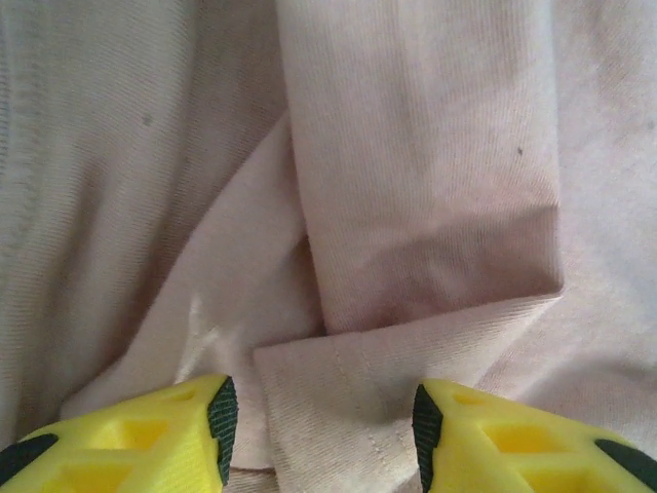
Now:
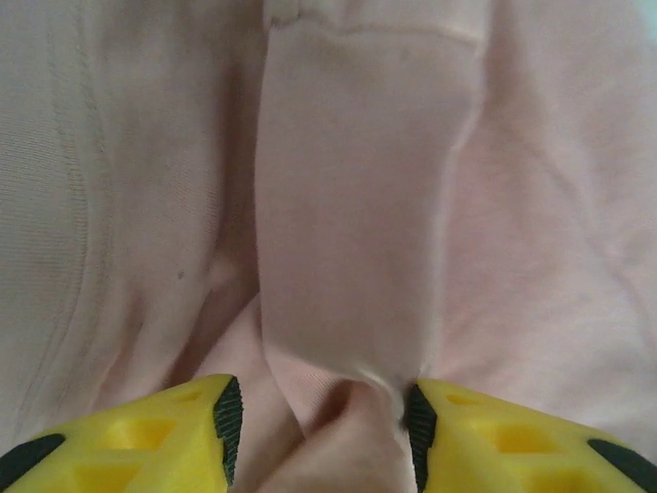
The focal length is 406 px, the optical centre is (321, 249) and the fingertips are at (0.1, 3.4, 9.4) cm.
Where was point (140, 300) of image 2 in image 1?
[94, 166]
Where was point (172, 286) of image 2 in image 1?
[138, 135]
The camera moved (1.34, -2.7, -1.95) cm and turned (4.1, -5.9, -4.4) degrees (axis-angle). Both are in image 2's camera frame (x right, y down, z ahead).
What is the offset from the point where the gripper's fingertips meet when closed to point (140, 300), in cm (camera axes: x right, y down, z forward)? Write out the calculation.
Same point in image 1: (94, 166)
Lens distortion: small
With the camera's turn undone = (94, 166) rotated by (-4.1, 5.9, 4.4) degrees = (154, 185)
Disparity in y = 185 - 300 = -115 px
Pixels from centre = 185 - 249 = -64 px
Depth = (focal length * move down - pixels from centre * move ahead) / disparity = (406 * (-2.7) - (-64) * (-1.95)) / (-115) = (-1096.2 - 124.8) / (-115) = -1221 / (-115) = 10.6 cm
Right of the camera = (x - centre x) * depth / focal length = (140 - 321) * 10.6 / 406 = -4.7 cm
Down from the camera = (y - centre y) * depth / focal length = (300 - 249) * 10.6 / 406 = 1.3 cm
Offset = (right, down, depth) - fingertips = (-4.7, 1.3, 10.6) - (0.1, 3.4, 9.4) = (-4.8, -2.1, 1.2) cm
Is that point where the fingertips would close? no
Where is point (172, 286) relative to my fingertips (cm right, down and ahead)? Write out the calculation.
Same point in image 1: (138, 135)
Lens distortion: small
With the camera's turn undone = (138, 135) rotated by (-4.1, 5.9, 4.4) degrees = (196, 158)
Disparity in y = 158 - 286 = -128 px
Pixels from centre = 158 - 249 = -91 px
Depth = (focal length * move down - pixels from centre * move ahead) / disparity = (406 * (-2.7) - (-91) * (-1.95)) / (-128) = (-1096.2 - 177.45) / (-128) = -1273.65 / (-128) = 10.0 cm
Right of the camera = (x - centre x) * depth / focal length = (172 - 321) * 10.0 / 406 = -3.7 cm
Down from the camera = (y - centre y) * depth / focal length = (286 - 249) * 10.0 / 406 = 0.9 cm
Offset = (right, down, depth) - fingertips = (-3.7, 0.9, 10.0) - (0.1, 3.4, 9.4) = (-3.8, -2.5, 0.6) cm
Is that point where the fingertips would close? no
